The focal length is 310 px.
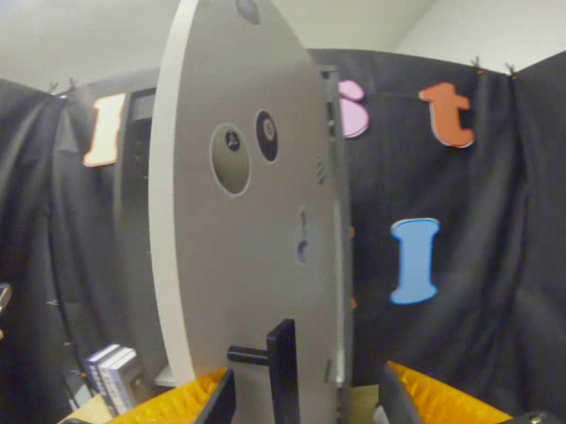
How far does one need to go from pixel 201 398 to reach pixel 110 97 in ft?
3.870

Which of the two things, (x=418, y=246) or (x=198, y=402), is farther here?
(x=418, y=246)

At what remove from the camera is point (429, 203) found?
76.8 centimetres

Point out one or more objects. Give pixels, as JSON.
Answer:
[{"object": "cabinet door", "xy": [235, 257]}, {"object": "dark bar handle", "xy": [284, 397]}]

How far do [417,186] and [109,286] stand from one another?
0.988 m

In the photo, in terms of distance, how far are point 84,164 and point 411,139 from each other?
1.048m

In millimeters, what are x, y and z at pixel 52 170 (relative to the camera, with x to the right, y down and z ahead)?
(-862, -212, 903)

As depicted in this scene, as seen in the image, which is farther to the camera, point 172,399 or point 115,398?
point 115,398

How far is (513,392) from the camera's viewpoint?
2.104 feet

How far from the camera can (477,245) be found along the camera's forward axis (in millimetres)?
750

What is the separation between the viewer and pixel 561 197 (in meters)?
0.620

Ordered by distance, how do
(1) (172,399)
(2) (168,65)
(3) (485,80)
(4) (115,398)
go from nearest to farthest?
(1) (172,399)
(2) (168,65)
(4) (115,398)
(3) (485,80)

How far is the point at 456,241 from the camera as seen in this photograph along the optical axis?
0.769m

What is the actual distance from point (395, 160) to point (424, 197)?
0.139m

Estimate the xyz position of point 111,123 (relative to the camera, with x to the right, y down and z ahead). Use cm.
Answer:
(-59.6, -37.4, 91.8)

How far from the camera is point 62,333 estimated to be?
808 mm

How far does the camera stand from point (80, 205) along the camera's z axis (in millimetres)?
890

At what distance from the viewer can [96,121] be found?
92.4 cm
